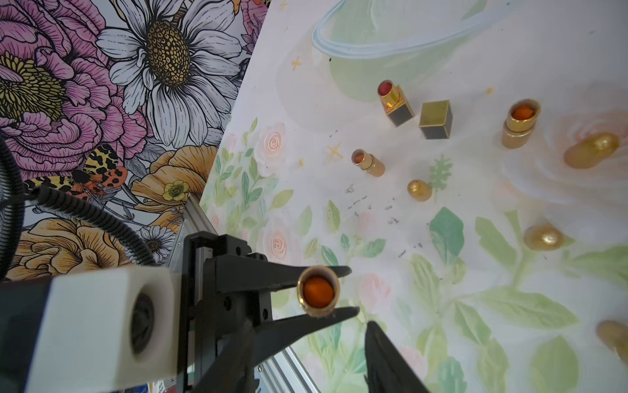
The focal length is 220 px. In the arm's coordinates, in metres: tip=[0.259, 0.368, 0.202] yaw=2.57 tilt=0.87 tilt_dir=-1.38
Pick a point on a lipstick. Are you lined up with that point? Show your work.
Lipstick: at (318, 291)
Spot straight below the gripper: (419, 273)
Error right in the image ≈ -0.002 m
Error up in the image ≈ 0.013 m (measured parallel to the ground, though from here the point appears below the landing spot)
Image right, in the arm's axes = (cos(yaw), sin(yaw)) = (cos(2.57), sin(2.57)) = (-0.841, 0.541)
Image up, in the arm's axes = (-sin(yaw), cos(yaw)) = (-0.541, -0.841)
Move = error right * image right + error up * image up = -0.002 * (-0.841, 0.541) + 0.013 * (-0.541, -0.841) = (-0.005, -0.012) m
Goal = tip + move = (0.259, 0.368) + (-0.005, -0.012) = (0.254, 0.356) m
Distance to move = sqrt((-0.005)^2 + (-0.012)^2) = 0.013 m
Lined up (within 0.02 m)? 0.013 < 0.02, so yes
